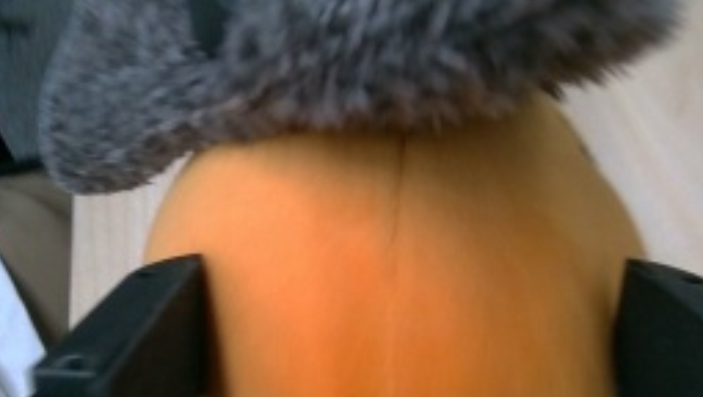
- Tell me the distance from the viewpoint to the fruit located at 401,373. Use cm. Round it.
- 8 cm
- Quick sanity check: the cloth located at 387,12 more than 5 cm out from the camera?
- Yes
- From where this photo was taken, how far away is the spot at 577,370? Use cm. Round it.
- 8 cm
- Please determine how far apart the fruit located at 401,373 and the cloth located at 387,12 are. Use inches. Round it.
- 2 in
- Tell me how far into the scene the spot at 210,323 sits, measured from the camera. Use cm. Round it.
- 9 cm
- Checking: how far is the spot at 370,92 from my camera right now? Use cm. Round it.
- 9 cm
